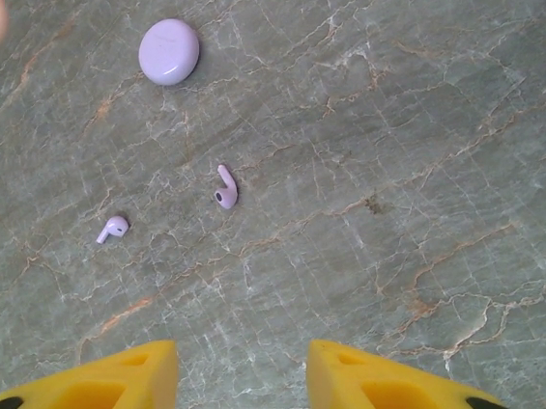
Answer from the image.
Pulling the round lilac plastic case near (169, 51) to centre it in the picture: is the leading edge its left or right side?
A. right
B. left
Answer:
A
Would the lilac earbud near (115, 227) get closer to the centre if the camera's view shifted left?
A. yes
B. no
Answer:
A
